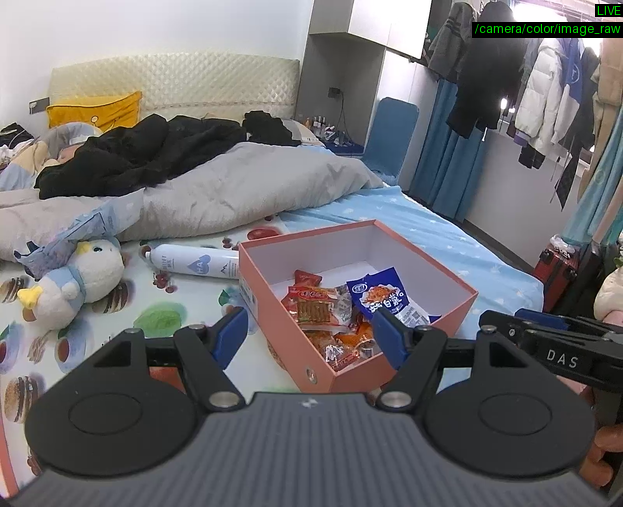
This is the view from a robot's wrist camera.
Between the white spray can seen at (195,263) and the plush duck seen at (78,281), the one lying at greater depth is the white spray can.
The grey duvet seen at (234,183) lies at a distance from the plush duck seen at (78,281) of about 0.517 m.
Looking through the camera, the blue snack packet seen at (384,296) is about 0.515 m away.
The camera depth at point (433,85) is 2.108 m.
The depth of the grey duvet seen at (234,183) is 0.807 m.
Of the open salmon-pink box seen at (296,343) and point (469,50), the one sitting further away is point (469,50).
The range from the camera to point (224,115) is 1.833 m.
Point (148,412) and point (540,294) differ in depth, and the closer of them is point (148,412).
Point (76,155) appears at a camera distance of 0.622 m.
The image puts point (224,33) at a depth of 1.570 m.
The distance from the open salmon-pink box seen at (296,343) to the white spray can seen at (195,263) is 0.299 m.
